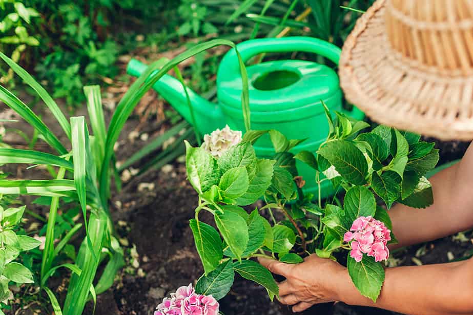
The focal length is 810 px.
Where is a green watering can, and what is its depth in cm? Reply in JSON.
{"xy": [267, 98], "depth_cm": 153.8}
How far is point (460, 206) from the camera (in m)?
1.485
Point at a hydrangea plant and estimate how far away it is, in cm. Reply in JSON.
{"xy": [296, 210], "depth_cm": 144.9}
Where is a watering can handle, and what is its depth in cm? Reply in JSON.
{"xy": [282, 48], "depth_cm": 154.8}
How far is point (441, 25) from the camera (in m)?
1.030
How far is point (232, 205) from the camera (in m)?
1.273
